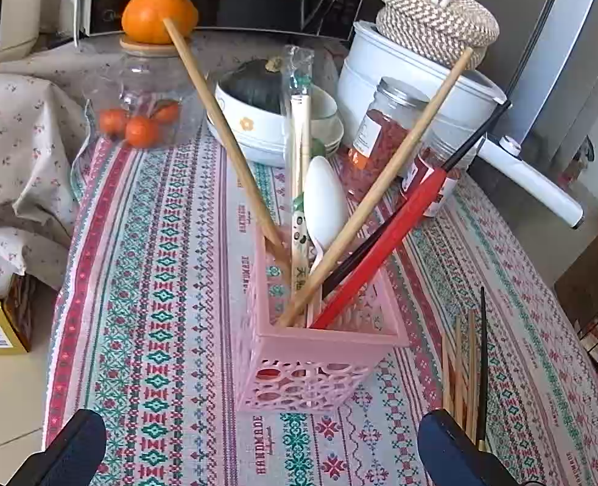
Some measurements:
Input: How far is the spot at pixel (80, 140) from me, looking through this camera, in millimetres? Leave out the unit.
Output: 458
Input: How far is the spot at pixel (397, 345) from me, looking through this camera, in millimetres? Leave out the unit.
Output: 177
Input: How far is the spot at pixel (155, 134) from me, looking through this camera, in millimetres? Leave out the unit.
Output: 409
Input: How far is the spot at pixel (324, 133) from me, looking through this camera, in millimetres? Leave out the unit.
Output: 426
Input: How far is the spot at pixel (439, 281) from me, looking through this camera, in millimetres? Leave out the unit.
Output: 393
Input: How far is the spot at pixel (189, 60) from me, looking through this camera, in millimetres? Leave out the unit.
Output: 148
